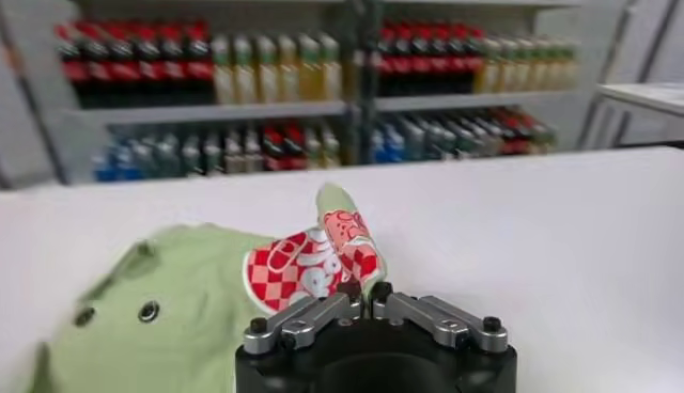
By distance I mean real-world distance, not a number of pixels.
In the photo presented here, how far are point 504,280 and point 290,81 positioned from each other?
1.020 m

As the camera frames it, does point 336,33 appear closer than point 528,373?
No

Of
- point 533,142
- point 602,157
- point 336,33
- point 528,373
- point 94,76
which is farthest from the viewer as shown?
point 533,142

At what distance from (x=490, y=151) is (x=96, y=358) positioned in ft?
4.896

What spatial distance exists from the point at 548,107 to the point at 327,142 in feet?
3.345

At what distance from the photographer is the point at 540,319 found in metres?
0.335

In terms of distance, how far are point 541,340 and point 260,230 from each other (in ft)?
1.059

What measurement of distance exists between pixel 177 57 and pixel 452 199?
0.994 metres

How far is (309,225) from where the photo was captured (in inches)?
17.87

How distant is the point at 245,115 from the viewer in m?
1.189

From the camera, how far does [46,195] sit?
49.4 cm

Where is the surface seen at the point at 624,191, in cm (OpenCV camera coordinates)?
(45.8, -1.7, 56.7)

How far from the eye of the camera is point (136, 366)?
27.7cm

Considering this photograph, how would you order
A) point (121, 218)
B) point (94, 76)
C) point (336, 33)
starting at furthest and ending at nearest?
point (336, 33)
point (94, 76)
point (121, 218)

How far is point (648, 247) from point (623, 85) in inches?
47.37

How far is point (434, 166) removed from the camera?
625 mm

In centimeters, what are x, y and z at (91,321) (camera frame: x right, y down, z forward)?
(-22.3, 10.6, 31.0)

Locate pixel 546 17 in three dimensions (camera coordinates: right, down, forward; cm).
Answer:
(93.4, -84.3, 159.6)

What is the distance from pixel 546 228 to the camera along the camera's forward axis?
0.469m

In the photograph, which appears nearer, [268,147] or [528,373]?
[528,373]

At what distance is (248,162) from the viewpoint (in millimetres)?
1281

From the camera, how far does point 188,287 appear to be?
0.338 metres

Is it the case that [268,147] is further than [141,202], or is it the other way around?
[268,147]
